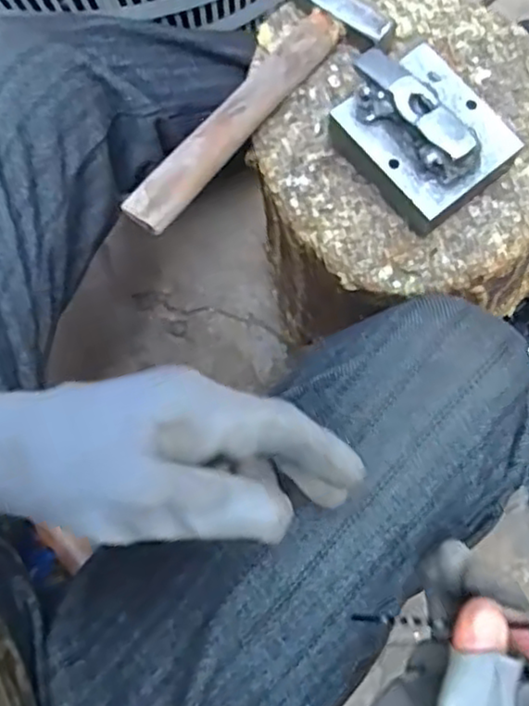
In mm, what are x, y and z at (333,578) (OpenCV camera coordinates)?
(34, 107, 336)

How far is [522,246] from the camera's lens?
438 millimetres

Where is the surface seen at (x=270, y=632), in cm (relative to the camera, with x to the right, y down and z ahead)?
(0.4, 13.2, 34.0)

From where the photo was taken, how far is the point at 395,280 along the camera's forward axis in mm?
433

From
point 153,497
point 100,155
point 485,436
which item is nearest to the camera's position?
point 153,497

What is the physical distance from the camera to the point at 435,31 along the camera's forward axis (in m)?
0.47

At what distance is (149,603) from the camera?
374mm

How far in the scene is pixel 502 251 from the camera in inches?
17.00

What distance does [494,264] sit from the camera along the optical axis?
0.43m

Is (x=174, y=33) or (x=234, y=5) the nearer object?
(x=174, y=33)

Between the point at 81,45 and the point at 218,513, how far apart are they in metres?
0.40

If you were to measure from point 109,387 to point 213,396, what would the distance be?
3.9 cm

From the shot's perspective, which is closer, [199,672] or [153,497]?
[153,497]

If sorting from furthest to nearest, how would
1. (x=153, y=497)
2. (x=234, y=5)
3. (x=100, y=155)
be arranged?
(x=234, y=5) → (x=100, y=155) → (x=153, y=497)

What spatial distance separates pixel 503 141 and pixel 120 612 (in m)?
0.34

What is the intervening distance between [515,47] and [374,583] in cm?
37.1

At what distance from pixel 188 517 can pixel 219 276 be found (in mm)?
529

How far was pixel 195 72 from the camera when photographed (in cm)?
58.4

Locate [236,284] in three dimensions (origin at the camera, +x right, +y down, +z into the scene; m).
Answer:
(-0.028, -0.075, 0.766)

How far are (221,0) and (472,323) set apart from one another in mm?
451

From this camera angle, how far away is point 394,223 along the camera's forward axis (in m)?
0.44

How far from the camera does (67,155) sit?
50.5cm

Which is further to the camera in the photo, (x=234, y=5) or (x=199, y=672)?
(x=234, y=5)
